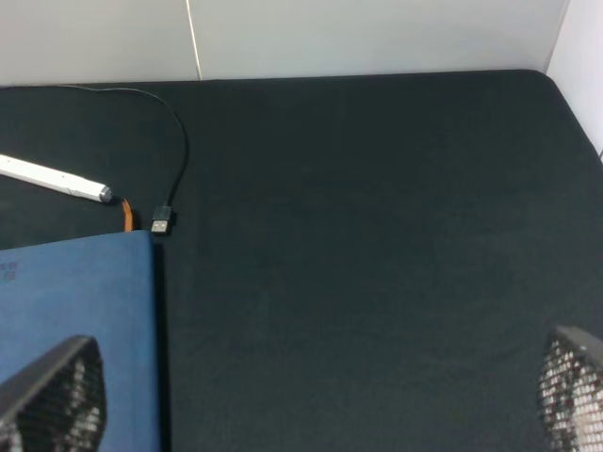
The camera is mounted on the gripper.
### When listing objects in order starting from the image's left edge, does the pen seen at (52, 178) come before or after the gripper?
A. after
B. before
B

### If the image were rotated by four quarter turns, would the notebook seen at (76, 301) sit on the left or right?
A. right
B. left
B

